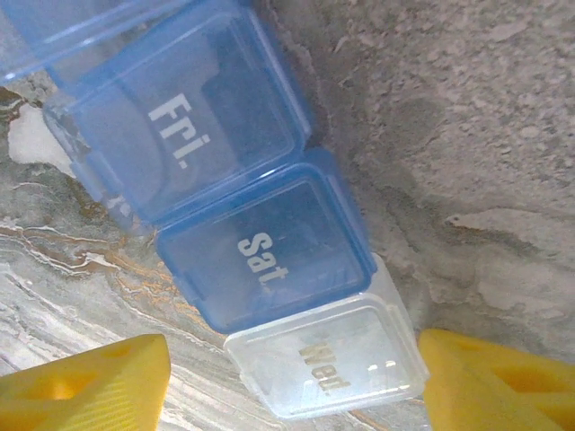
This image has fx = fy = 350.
Prompt: How far is the pill box at (344,355) from where the fingertips are? [centimetres]
Response: approximately 1.7 cm

Prompt: How far is the blue translucent container at (276,250) from where the fingertips are? [centimetres]
Response: approximately 3.7 cm

